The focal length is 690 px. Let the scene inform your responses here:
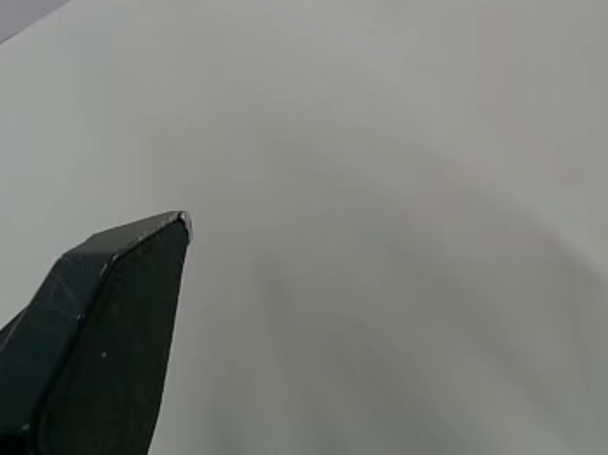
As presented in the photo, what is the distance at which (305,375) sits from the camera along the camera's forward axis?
15.9 centimetres

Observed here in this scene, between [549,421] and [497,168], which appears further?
[497,168]

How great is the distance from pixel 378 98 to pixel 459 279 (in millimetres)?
62

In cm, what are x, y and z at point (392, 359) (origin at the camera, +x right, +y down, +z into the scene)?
(2.0, 3.0, 15.7)

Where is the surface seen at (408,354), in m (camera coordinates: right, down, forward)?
(0.024, 0.029, 0.156)

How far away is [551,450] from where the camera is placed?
0.14m

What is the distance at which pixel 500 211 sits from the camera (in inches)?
6.64

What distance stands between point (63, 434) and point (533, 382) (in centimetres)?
10.8

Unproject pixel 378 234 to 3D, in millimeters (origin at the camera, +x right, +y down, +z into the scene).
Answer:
(19, 2, 173)

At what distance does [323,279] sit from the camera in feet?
0.56

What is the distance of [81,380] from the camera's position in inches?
2.67

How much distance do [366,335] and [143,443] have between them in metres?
0.08

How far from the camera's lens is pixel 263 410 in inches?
6.15

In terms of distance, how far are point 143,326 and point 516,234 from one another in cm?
10.8

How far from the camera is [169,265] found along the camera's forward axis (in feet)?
0.31

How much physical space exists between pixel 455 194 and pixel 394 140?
0.97 inches

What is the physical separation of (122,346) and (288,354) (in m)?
0.09

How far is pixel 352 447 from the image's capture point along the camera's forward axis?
0.490 feet

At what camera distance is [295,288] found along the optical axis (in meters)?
0.17
